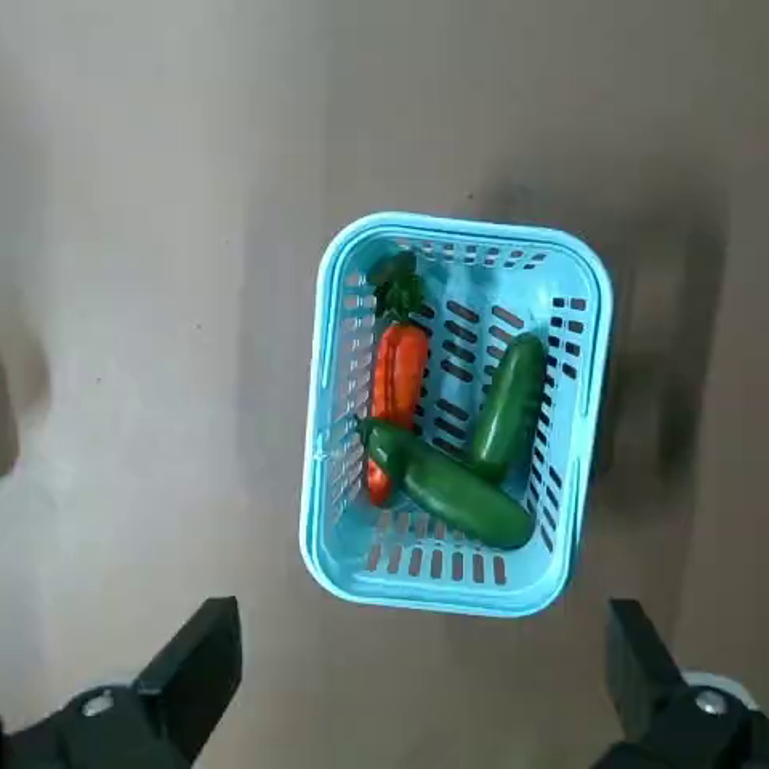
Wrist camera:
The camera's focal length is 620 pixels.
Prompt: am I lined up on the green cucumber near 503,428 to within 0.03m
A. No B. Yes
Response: A.

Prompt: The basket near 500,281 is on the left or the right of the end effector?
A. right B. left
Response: A.

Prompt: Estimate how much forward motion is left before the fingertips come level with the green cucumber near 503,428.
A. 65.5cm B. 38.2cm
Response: B.

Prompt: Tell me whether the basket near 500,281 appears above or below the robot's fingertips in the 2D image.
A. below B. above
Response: B.

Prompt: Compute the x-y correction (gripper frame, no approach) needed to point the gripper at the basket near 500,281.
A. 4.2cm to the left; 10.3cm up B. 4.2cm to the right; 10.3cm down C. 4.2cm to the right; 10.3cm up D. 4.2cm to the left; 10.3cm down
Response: C.

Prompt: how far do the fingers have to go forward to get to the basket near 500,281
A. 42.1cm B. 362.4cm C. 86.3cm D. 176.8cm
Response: A.

